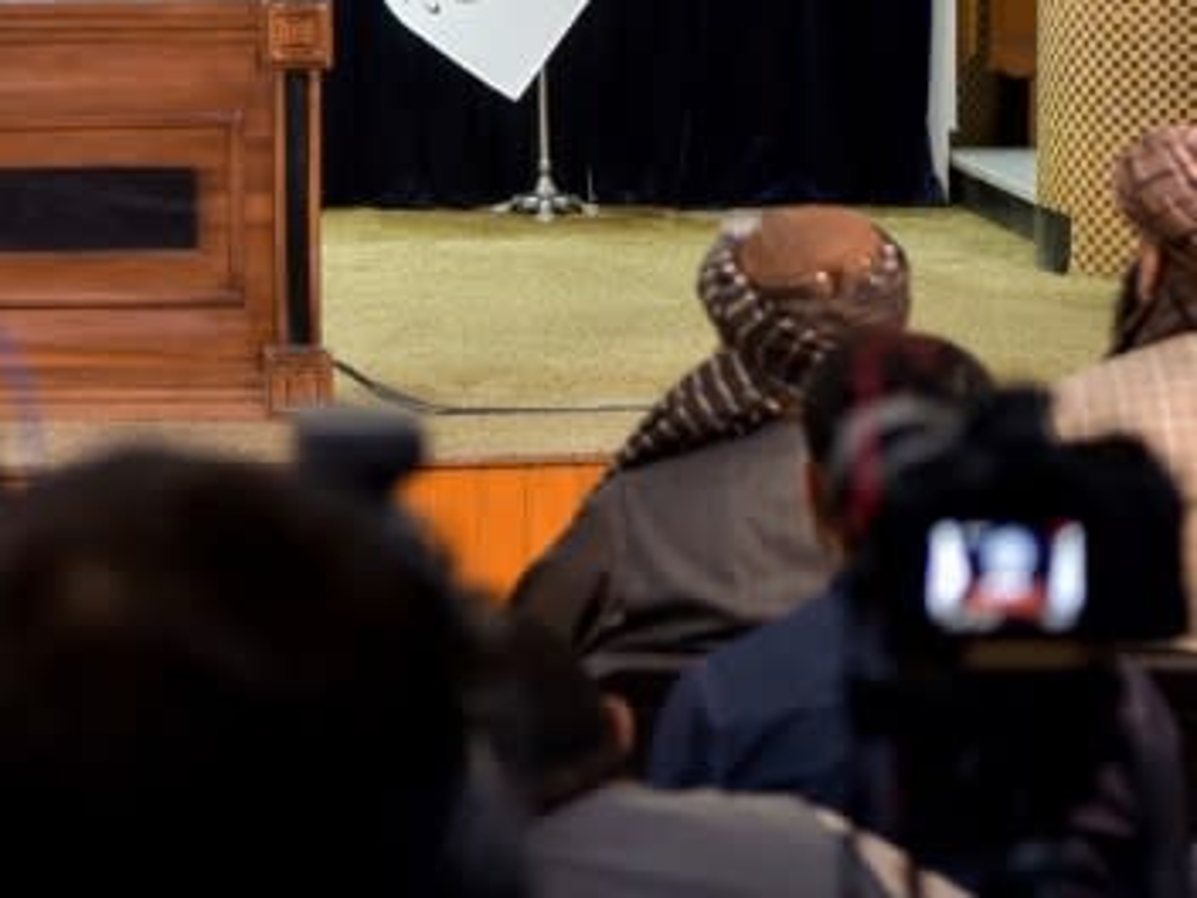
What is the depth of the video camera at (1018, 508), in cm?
340.2
